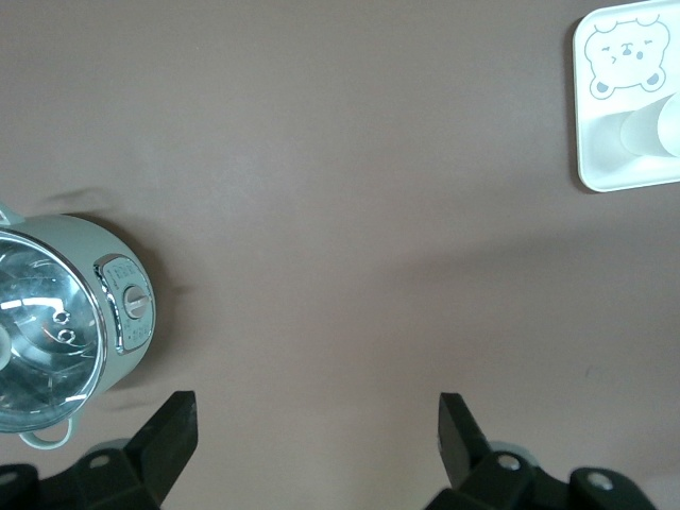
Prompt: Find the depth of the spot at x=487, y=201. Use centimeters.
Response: 55.0 centimeters

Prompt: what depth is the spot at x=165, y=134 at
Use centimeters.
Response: 54.6 centimeters

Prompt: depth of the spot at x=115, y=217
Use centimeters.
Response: 56.8 centimeters

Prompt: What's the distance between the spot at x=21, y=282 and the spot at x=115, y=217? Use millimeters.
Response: 134 millimeters

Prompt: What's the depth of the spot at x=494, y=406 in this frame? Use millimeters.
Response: 600 millimeters

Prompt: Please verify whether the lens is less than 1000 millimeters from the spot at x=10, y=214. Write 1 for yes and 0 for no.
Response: 1

